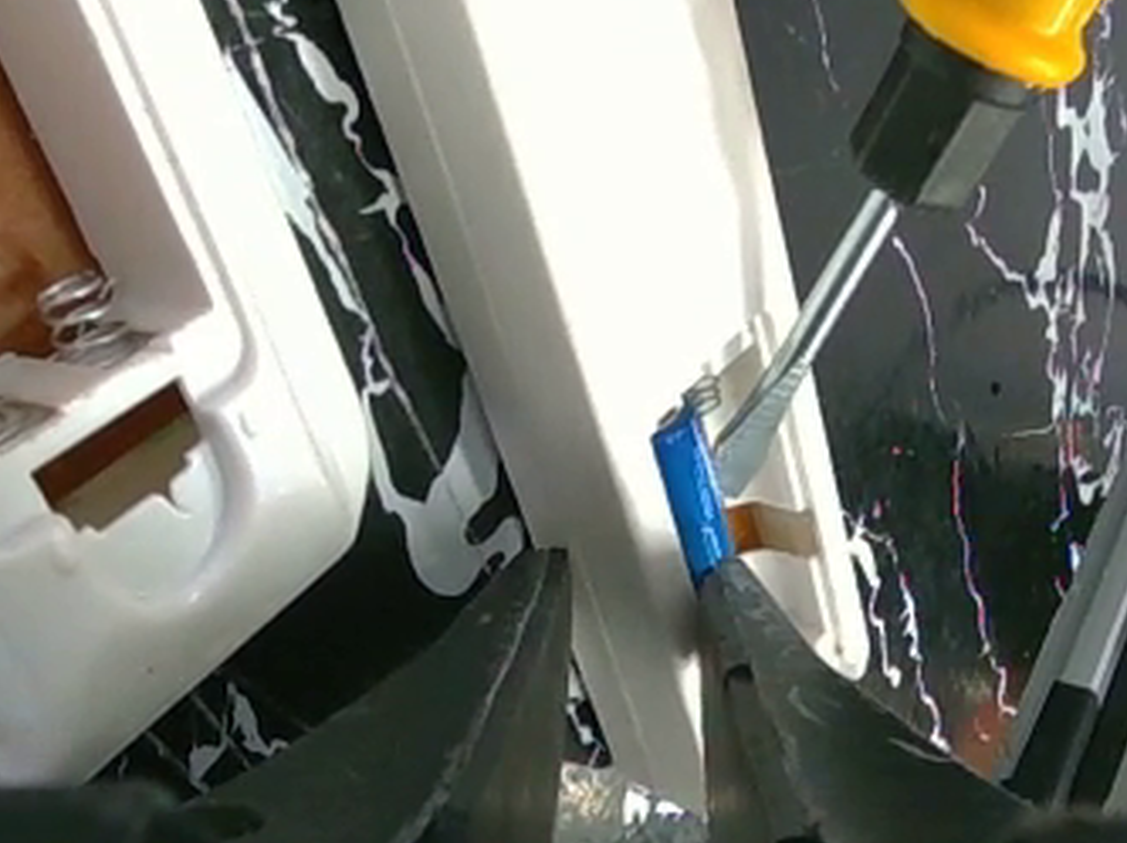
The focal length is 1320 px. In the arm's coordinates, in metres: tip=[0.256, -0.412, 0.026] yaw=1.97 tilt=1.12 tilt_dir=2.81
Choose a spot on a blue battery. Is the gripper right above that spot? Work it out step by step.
Blue battery: at (681, 441)
Where the gripper would land: (627, 589)
Error right in the image ≈ -0.007 m (as if seen from straight overhead; perspective puts the point's pixel right of the landing spot)
Error up in the image ≈ 0.019 m
Image right, in the arm's axes = (cos(yaw), sin(yaw)) = (cos(1.97), sin(1.97)) = (-0.389, 0.921)
Image up, in the arm's axes = (-sin(yaw), cos(yaw)) = (-0.921, -0.389)
Move = error right · image right + error up · image up = -0.007 · (-0.389, 0.921) + 0.019 · (-0.921, -0.389) = (-0.015, -0.014) m
Goal = tip + move = (0.256, -0.412) + (-0.015, -0.014) = (0.241, -0.426) m
Distance to move = √((-0.015)² + (-0.014)²) = 0.021 m
Lined up (within 0.02 m)? 0.021 ≥ 0.02, so no
